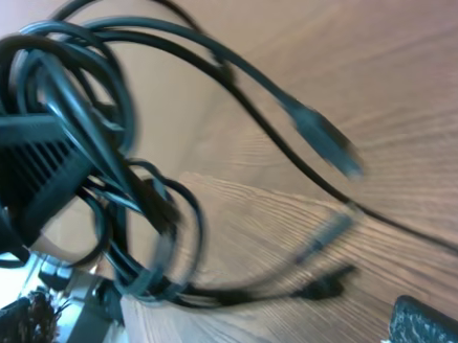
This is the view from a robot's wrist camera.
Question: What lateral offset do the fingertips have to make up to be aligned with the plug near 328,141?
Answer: 41 mm right.

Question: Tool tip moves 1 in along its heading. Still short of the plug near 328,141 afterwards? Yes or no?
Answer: Yes.

